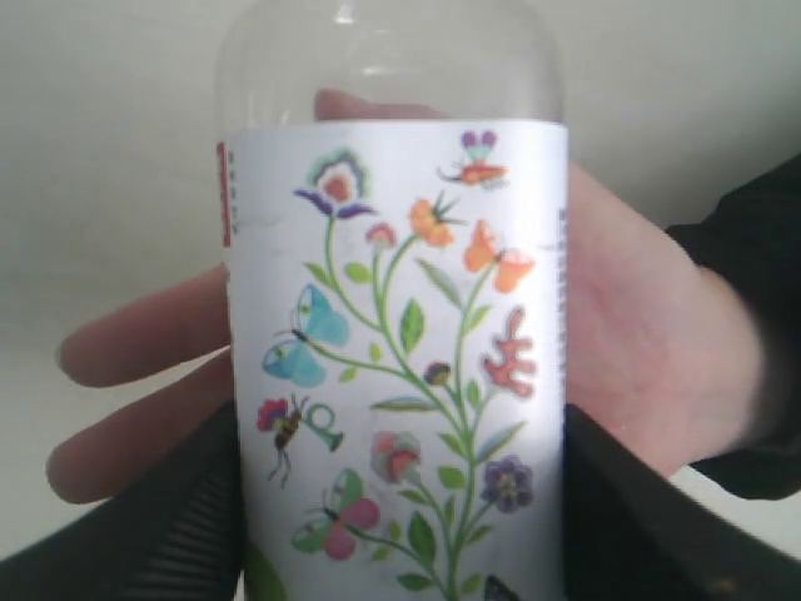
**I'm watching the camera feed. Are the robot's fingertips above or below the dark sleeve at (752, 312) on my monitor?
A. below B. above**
A

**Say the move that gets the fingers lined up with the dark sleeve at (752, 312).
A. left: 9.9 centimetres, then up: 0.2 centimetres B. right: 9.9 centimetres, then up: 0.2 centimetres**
B

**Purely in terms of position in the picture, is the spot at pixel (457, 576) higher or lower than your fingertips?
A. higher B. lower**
B

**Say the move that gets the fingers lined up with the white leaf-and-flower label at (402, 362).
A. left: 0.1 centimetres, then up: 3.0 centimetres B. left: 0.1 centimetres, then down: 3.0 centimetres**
A

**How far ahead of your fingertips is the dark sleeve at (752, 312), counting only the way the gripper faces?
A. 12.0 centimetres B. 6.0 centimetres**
B

